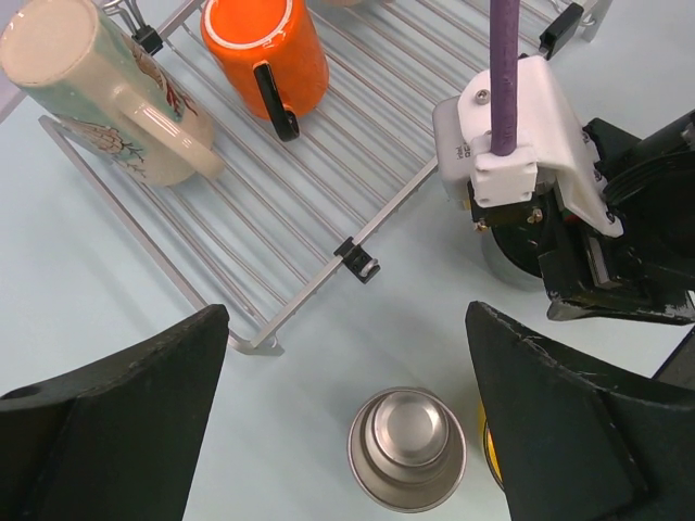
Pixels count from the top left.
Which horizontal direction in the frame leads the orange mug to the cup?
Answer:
left
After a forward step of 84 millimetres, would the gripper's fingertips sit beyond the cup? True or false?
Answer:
false
